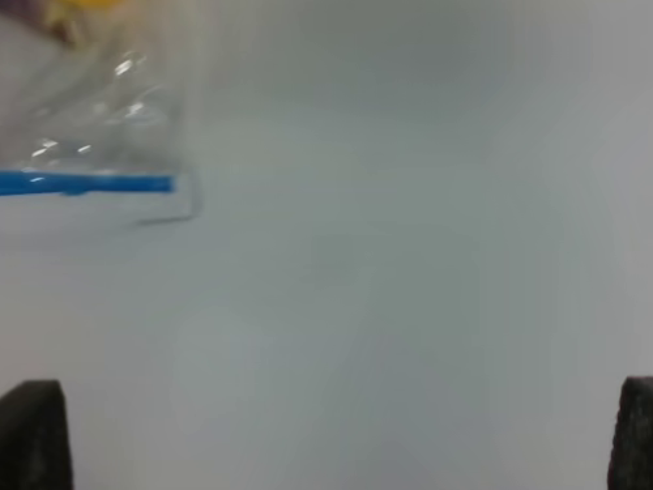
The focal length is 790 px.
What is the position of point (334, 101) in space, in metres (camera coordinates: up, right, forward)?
(0.079, 0.005, 0.438)

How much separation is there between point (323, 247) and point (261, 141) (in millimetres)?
71

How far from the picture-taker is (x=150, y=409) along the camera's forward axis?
40.0 centimetres

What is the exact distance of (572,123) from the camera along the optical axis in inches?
16.51

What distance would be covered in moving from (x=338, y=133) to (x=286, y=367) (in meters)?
0.13

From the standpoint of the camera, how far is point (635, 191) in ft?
1.33

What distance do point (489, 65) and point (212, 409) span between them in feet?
0.77

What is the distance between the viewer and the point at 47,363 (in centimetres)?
41.2

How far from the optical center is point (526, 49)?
1.425 ft

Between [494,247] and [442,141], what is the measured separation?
0.06 meters

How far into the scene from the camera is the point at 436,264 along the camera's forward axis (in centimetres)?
40.5

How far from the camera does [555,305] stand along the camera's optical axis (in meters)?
0.39

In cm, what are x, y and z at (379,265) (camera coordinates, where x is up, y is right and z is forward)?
(-1.1, 2.7, 40.8)

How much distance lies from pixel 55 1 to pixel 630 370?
0.37m

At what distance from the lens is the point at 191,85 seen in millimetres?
449

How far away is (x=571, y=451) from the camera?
0.37 m

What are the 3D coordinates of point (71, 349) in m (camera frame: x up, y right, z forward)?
(-0.054, -0.132, 0.413)

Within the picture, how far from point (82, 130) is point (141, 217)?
65 mm
